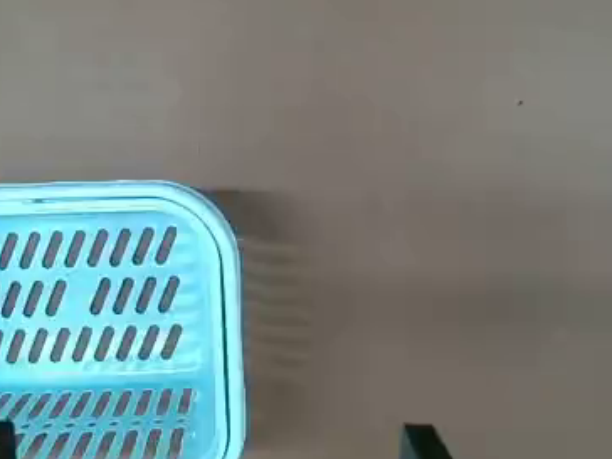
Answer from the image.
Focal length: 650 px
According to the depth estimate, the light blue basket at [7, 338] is 0.61 meters from the camera.
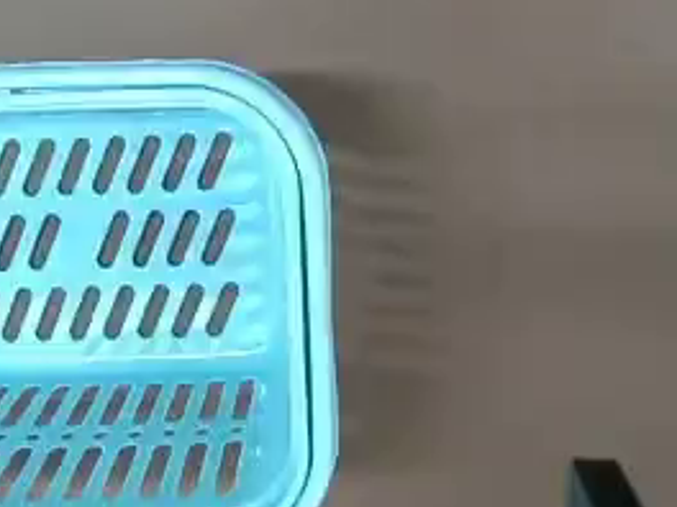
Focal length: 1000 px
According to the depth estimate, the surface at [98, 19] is 0.59 meters from the camera.
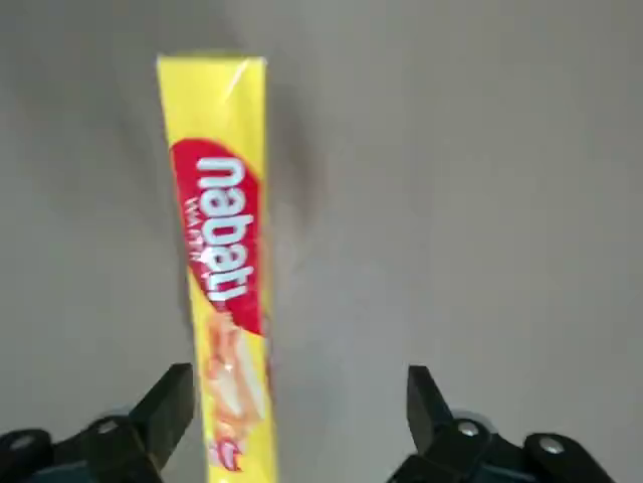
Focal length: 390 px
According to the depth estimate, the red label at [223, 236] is 0.16 meters from the camera.
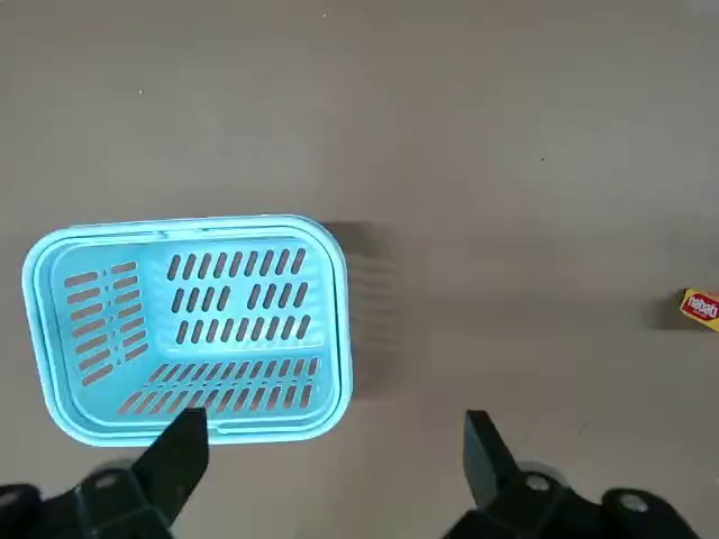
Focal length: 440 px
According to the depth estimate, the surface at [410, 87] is 0.56 meters from the camera.
